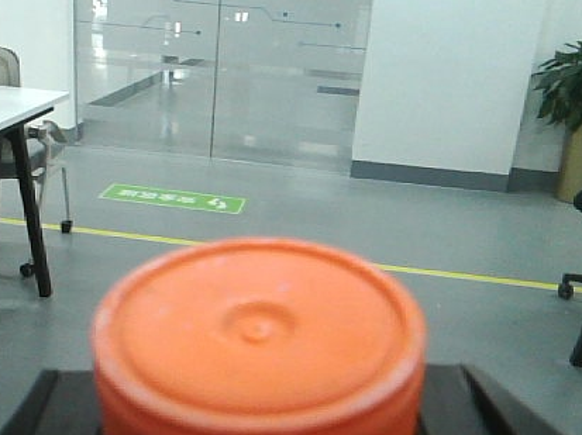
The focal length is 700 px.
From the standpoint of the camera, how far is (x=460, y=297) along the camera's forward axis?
2.89 m

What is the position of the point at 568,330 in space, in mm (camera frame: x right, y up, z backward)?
(1037, -423, -2700)

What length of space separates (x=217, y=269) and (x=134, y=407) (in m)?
0.02

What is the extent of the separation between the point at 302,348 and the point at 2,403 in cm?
203.0

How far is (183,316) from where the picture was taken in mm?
85

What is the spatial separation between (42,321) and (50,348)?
0.19 meters

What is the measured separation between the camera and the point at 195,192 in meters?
3.92

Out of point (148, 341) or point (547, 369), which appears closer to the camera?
point (148, 341)

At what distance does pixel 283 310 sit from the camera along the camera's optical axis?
86 millimetres

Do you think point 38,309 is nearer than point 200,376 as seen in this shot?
No

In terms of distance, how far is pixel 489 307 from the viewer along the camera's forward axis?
2.83m

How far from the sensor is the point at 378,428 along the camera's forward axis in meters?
0.08

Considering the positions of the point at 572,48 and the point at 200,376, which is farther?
the point at 572,48

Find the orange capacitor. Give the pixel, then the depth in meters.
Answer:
[258, 331], 0.083 meters

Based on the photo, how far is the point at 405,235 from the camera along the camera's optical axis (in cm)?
356.2

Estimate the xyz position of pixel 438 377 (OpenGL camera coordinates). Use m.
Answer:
(0.021, -0.022, -0.099)

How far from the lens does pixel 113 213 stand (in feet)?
11.35

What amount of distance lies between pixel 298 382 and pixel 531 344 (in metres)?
2.66
